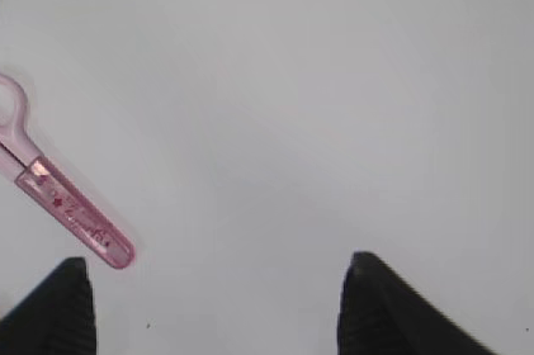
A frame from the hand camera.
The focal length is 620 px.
Which way is the pink scissors from the fingertips, left or right, and how far?
A) left: 9.9 cm
B) right: 9.9 cm
Answer:
A) left: 9.9 cm
How far ahead of the fingertips, along the gripper's axis, is the pink scissors?
A) 29.3 cm
B) 18.5 cm
Answer:
B) 18.5 cm
